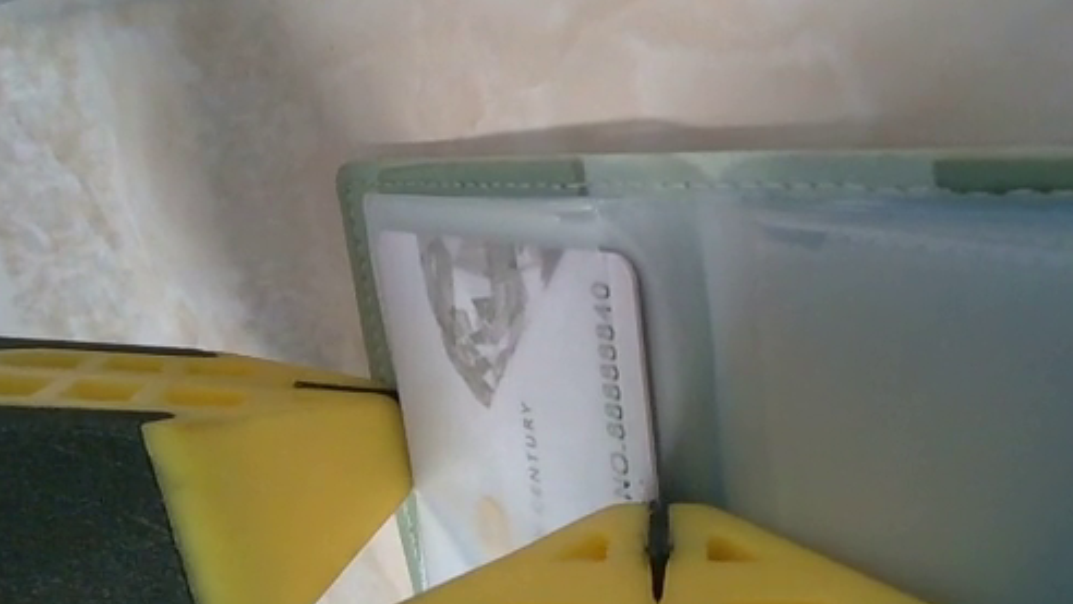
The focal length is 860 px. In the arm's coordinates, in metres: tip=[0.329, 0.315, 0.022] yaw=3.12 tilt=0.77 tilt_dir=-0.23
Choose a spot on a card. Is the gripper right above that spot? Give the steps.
Card: at (517, 358)
Spot straight below the gripper: (714, 515)
Gap right in the image: about -0.025 m
Gap up in the image: about 0.013 m
Image right, in the arm's axes = (cos(yaw), sin(yaw)) = (cos(3.12), sin(3.12)) = (-1.000, 0.022)
Image up, in the arm's axes = (-sin(yaw), cos(yaw)) = (-0.022, -1.000)
Move = gap right * image right + gap up * image up = -0.025 * (-1.000, 0.022) + 0.013 * (-0.022, -1.000) = (0.025, -0.014) m
Target = tip + move = (0.329, 0.315) + (0.025, -0.014) = (0.354, 0.301) m
Length of the move = sqrt(0.025^2 + (-0.014)^2) = 0.029 m
Lined up (within 0.02 m)? 0.029 >= 0.02, so no
